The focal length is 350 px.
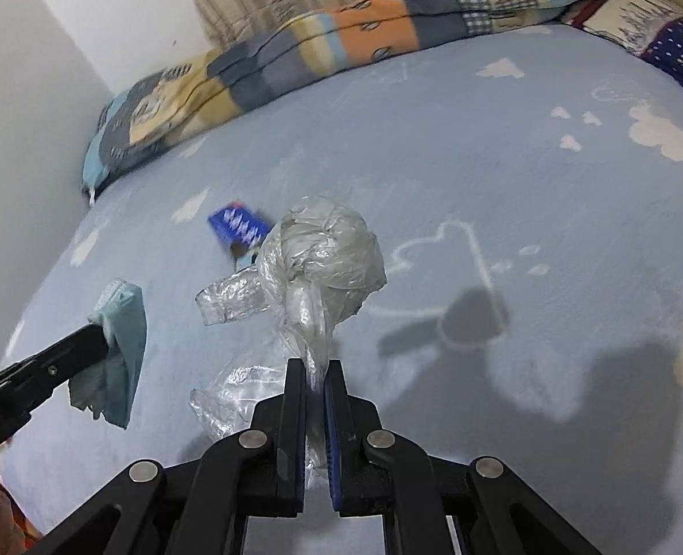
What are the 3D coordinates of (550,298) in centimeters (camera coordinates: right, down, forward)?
(15.6, 1.5, 23.0)

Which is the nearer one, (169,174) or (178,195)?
(178,195)

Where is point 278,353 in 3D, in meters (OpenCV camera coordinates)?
(-0.025, 0.030, 0.136)

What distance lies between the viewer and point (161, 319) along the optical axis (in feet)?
1.250

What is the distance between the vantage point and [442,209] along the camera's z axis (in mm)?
329

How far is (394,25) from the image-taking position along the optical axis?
62.2 centimetres

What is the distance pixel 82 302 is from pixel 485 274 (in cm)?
63.3

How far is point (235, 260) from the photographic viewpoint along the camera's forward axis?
1.255 feet

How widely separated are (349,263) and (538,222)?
0.756ft

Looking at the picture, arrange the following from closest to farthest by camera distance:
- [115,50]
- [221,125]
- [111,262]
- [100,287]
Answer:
1. [100,287]
2. [111,262]
3. [221,125]
4. [115,50]

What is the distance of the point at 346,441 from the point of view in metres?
0.079

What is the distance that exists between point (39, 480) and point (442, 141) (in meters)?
0.702

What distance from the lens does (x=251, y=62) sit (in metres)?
0.720

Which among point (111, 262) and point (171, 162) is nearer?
point (111, 262)

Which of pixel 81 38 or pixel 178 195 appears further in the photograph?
pixel 81 38

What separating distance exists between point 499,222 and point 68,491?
54.5 centimetres

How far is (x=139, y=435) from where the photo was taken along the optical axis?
0.920 feet

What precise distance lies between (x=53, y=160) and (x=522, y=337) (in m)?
1.233

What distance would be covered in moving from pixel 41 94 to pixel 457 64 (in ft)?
4.034

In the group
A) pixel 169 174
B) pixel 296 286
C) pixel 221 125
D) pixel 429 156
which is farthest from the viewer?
pixel 221 125

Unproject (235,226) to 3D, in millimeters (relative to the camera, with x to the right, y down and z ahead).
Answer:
(-119, -57, 381)

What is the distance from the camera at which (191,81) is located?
75.9 cm

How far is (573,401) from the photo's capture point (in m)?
0.179
